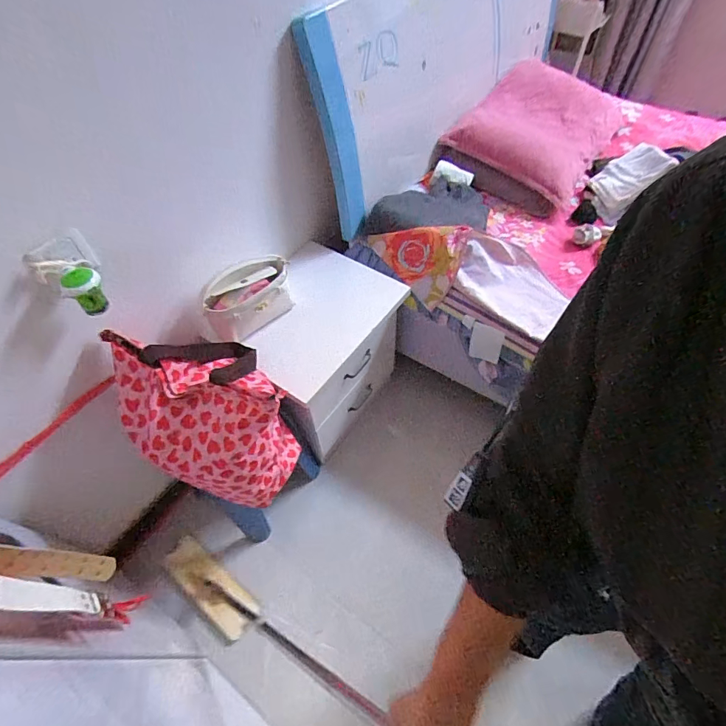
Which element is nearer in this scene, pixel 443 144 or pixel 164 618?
pixel 164 618

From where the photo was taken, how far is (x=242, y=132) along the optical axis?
1.117 m

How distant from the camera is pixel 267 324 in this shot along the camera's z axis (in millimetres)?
1066

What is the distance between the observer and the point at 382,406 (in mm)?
1407

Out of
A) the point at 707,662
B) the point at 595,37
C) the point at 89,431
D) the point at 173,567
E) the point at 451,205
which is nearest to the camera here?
the point at 707,662

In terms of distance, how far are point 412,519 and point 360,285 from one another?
0.733 meters

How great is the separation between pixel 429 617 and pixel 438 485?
36.7 cm

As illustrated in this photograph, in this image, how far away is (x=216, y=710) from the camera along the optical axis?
91.8cm

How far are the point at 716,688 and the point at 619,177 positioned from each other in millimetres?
1416

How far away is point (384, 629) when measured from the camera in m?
1.132

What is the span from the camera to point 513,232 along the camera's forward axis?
130.0 cm

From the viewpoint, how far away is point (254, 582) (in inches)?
46.21

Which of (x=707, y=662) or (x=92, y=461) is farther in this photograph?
(x=92, y=461)

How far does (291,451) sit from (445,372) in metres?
0.605

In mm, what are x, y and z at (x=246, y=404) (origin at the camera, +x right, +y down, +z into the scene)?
(-204, 73, 739)

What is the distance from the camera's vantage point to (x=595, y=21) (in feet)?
5.996

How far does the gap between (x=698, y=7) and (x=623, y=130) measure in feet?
2.769

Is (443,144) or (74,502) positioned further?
(443,144)

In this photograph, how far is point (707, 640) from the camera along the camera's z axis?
1.016ft

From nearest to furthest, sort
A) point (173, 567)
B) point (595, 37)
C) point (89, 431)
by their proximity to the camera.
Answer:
point (89, 431) → point (173, 567) → point (595, 37)

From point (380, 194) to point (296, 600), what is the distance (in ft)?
4.562

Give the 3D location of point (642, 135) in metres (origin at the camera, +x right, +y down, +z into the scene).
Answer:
(1.062, -0.865, 1.609)

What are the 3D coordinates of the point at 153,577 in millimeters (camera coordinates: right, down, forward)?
(-553, 564, 1114)
